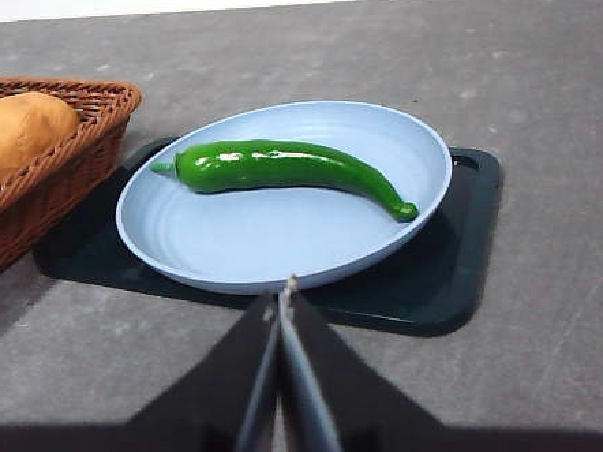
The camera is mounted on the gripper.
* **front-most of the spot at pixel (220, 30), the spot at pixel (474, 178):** the spot at pixel (474, 178)
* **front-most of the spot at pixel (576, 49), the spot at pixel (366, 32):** the spot at pixel (576, 49)
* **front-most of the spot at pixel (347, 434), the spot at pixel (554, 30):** the spot at pixel (347, 434)
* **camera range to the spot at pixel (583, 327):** 28.2 centimetres
